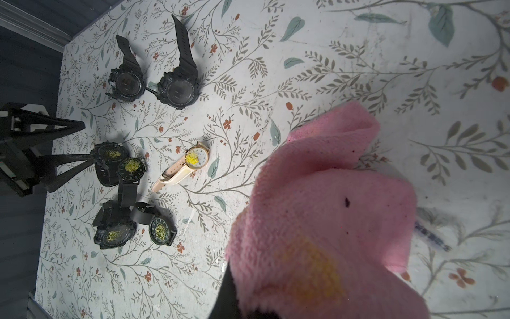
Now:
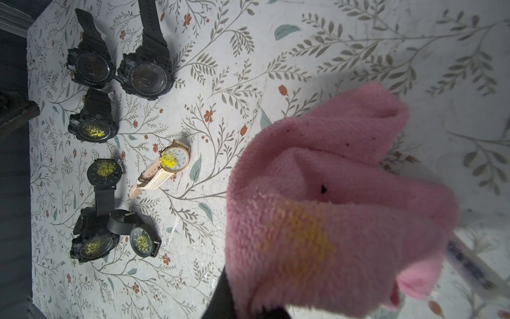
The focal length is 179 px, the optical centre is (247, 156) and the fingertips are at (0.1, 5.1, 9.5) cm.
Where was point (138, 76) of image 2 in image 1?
[172, 90]
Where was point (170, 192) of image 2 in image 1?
[188, 187]
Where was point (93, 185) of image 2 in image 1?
[120, 179]
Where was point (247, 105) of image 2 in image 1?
[260, 116]
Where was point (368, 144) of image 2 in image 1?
[354, 150]
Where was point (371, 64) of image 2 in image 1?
[355, 90]
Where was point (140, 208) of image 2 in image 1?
[159, 201]
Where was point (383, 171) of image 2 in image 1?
[365, 170]
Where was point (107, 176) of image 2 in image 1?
[132, 172]
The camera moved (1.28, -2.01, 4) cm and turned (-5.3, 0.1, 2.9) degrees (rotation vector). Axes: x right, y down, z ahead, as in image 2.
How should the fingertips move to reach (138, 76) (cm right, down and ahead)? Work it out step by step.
Same point in image 1: (172, 90)
Lens distortion: small
With the camera's turn undone = (172, 90) rotated by (5.3, -0.1, -2.9) degrees = (165, 75)
Shift in x = 165 - 138 = 27 px
Pixels from centre = 165 - 247 = -82 px
Depth = (focal length * move right - pixels from centre * move ahead) / shift = (179 * 1.28 - (-82) * 4) / 27 = (229.12 - (-328)) / 27 = 557.12 / 27 = 20.6 cm
Right of the camera ≈ -12.5 cm
Down from the camera ≈ -8.6 cm
From the fingertips = (right, down, depth) - fingertips = (-12.5, -8.6, 20.6) - (0.1, 5.1, 9.5) = (-12.6, -13.7, 11.1) cm
Between the fingers? no
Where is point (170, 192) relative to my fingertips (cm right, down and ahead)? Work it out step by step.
Same point in image 1: (188, 187)
Lens distortion: small
With the camera's turn undone = (188, 187) rotated by (5.3, -0.1, -2.9) degrees = (190, 173)
Shift in x = 190 - 170 = 20 px
Pixels from centre = 190 - 247 = -57 px
Depth = (focal length * move right - pixels from centre * move ahead) / shift = (179 * 1.28 - (-57) * 4) / 20 = (229.12 - (-228)) / 20 = 457.12 / 20 = 22.9 cm
Right of the camera ≈ -9.8 cm
Down from the camera ≈ 4.2 cm
From the fingertips = (right, down, depth) - fingertips = (-9.8, 4.2, 22.9) - (0.1, 5.1, 9.5) = (-9.9, -0.9, 13.4) cm
Between the fingers? no
